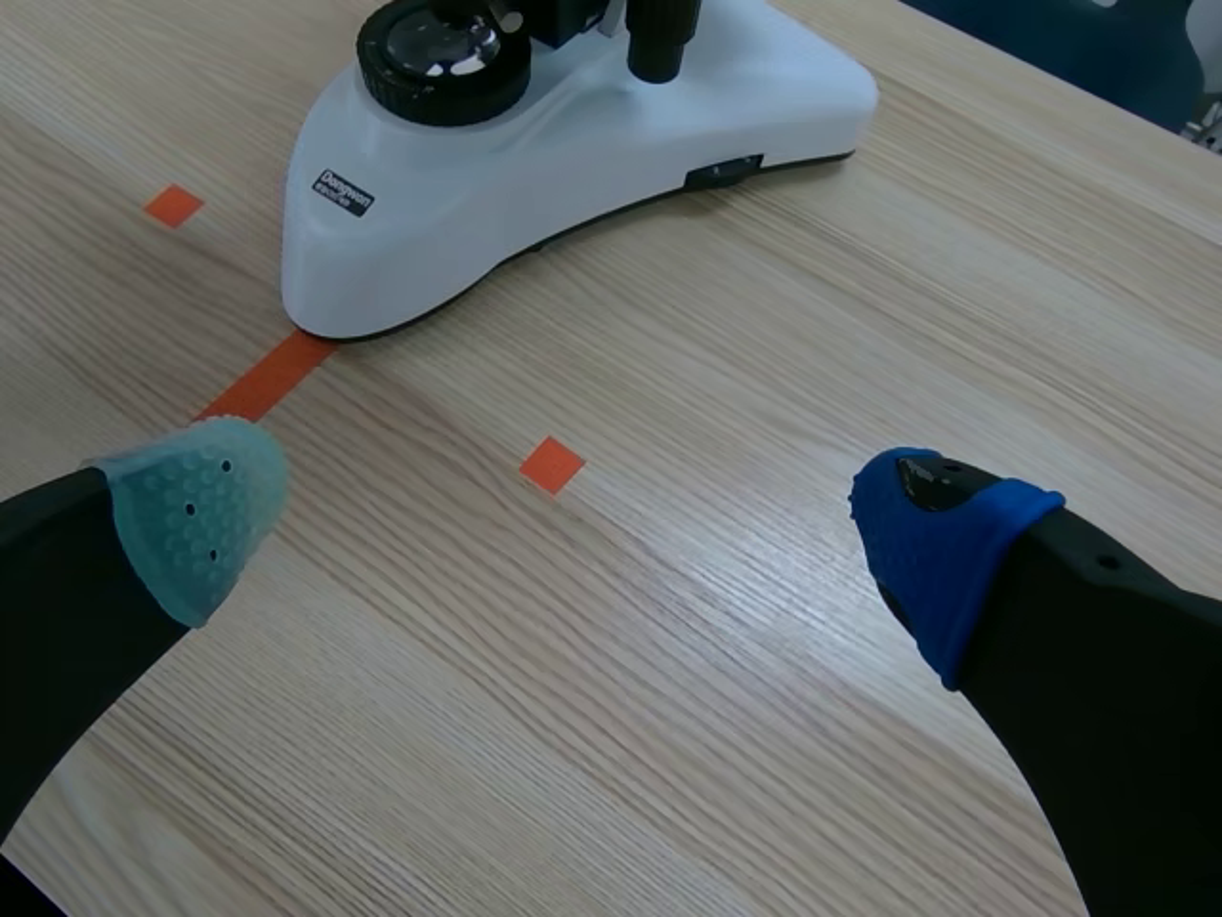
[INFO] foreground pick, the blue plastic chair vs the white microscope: The white microscope.
